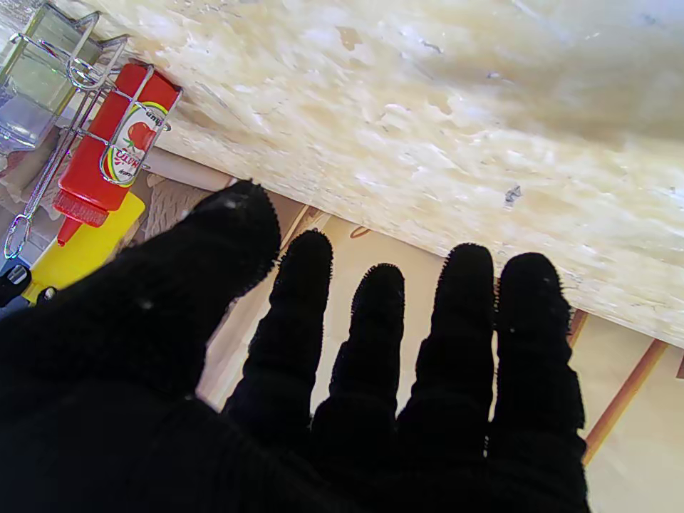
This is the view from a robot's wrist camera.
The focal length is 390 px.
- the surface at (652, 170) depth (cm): 15.0
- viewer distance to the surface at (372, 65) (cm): 16.9
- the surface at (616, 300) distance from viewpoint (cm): 31.6
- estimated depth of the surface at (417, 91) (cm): 17.3
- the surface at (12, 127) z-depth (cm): 27.8
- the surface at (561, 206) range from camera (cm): 21.0
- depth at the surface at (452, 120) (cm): 18.2
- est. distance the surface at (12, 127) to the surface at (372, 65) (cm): 28.0
